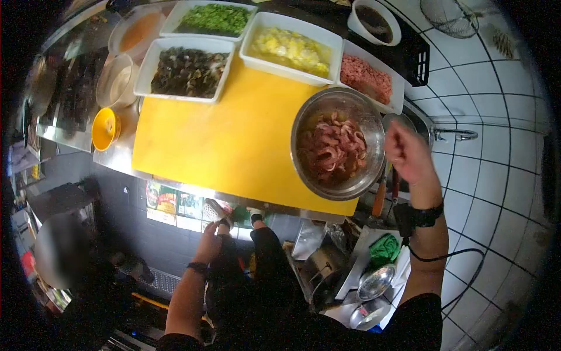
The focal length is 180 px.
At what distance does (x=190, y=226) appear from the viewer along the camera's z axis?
110.2 centimetres

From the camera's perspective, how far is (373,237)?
53.0 centimetres

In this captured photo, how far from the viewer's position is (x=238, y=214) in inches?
45.37

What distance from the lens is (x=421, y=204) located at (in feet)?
0.890

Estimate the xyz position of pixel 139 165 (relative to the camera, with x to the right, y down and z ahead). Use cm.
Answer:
(-35.1, -2.9, 33.8)

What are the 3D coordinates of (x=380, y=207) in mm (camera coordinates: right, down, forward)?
(270, 82, 439)

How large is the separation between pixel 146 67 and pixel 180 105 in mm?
128

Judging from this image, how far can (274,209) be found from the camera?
45.66 inches

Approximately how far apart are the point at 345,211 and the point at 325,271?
391 mm

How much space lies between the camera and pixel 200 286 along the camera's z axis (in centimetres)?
42.5

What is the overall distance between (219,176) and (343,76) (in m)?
0.380

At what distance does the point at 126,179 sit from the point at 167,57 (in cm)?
113.3

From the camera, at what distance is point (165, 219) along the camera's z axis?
3.441ft

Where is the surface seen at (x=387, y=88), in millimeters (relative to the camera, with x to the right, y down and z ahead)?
(289, -245, 394)

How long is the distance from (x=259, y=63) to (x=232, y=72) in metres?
0.074

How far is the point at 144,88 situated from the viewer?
0.881ft

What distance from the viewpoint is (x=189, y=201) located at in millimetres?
1073
